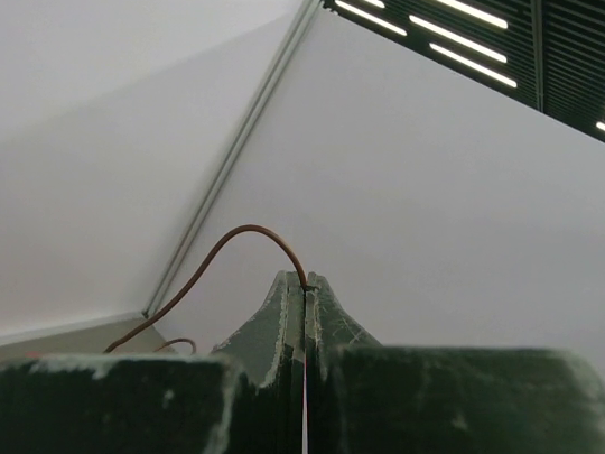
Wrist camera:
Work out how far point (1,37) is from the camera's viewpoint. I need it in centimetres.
63 cm

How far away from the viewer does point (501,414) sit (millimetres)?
31 mm

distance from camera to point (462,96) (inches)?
34 in

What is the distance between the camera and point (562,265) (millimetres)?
780 mm

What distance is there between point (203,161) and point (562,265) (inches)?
32 in

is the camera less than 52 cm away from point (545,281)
no

